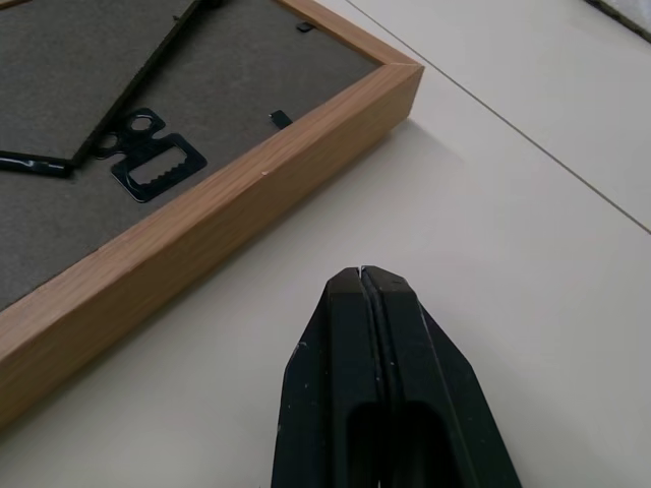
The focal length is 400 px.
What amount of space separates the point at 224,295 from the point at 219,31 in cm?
9.6

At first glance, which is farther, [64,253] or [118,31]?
[118,31]

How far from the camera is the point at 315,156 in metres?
0.117

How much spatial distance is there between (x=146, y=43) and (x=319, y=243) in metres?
0.089

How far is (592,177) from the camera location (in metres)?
0.142

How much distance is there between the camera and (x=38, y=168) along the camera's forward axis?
0.102 metres

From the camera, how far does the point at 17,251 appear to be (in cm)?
8.9

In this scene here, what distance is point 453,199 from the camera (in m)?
0.131

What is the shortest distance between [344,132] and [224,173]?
0.039 m

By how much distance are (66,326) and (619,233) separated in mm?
159

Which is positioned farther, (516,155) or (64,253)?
(516,155)

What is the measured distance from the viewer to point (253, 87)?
127mm

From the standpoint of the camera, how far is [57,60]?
12.5cm

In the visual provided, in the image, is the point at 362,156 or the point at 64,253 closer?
the point at 64,253

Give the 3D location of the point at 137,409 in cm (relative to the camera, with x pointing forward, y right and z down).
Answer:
(9.4, -4.3, 3.9)

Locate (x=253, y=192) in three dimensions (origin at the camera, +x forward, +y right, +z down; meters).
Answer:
(0.106, -0.017, -0.013)

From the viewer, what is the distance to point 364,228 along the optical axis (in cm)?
12.3

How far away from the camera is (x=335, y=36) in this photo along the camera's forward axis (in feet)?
0.466

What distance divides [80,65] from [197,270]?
7.9 cm

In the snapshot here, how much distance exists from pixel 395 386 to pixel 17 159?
4.29 inches

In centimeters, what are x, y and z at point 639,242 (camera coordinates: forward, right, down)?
(12.8, 10.3, 0.0)
